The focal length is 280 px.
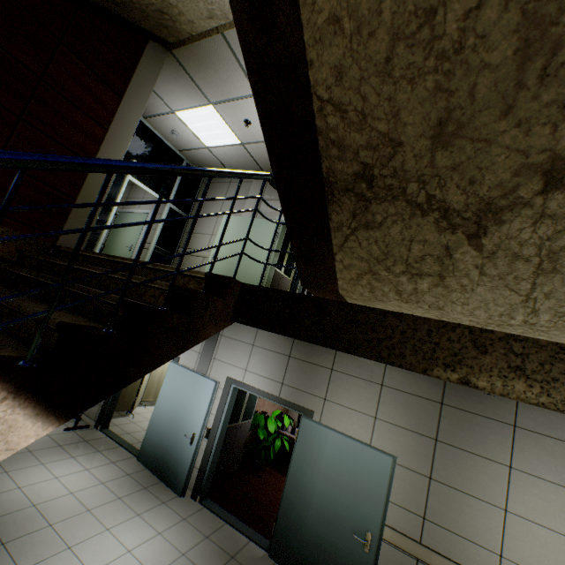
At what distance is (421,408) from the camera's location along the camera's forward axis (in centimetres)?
406

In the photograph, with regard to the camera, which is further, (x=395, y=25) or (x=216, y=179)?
(x=216, y=179)

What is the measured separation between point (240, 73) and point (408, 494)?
6.49m

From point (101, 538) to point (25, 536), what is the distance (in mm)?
863

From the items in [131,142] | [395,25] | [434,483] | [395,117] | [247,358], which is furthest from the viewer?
[131,142]

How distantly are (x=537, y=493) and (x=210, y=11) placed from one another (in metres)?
6.83

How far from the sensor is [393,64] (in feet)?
2.63

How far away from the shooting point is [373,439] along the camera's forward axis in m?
4.20

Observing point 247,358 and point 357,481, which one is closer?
point 357,481

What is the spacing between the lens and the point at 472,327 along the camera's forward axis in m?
1.44

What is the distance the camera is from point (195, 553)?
3.96 metres

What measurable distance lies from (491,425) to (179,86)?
275 inches

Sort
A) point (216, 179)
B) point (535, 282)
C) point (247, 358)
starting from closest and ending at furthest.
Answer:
point (535, 282) → point (247, 358) → point (216, 179)

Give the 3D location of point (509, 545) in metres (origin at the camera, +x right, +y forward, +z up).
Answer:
(2.66, 3.30, -3.07)

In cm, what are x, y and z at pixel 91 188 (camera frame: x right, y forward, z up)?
(-241, 356, 118)

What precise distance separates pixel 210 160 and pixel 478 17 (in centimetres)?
696

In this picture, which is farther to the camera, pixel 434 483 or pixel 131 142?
pixel 131 142

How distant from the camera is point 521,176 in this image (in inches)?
33.0

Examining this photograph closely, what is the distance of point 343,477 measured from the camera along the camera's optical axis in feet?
13.4

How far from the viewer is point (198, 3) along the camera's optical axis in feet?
10.4

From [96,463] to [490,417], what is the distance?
6.69m

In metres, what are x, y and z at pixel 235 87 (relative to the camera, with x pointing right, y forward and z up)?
(-0.76, 4.55, 3.14)

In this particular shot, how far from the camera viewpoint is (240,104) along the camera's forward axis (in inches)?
191
